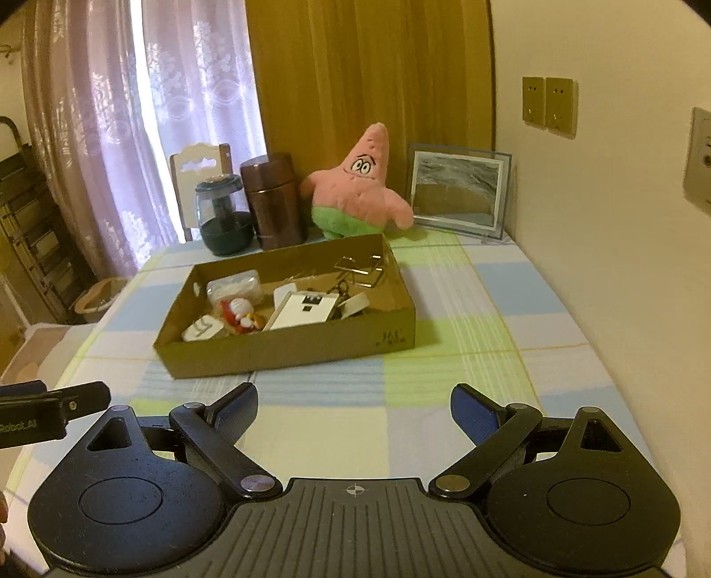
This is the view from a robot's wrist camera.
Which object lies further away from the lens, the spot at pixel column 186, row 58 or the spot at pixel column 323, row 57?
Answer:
The more distant is the spot at pixel column 186, row 58.
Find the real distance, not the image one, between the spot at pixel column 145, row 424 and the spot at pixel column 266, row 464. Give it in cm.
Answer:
I'd say 25.9 centimetres.
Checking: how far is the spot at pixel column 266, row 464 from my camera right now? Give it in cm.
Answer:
The camera is 30.3 centimetres from the spot at pixel column 266, row 464.
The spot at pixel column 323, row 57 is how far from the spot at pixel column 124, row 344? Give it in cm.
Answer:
~65.3 centimetres
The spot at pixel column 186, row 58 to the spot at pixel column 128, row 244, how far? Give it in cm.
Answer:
Looks like 112.0 centimetres.
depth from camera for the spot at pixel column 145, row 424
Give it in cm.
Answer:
Roughly 7.8 centimetres from the viewpoint.
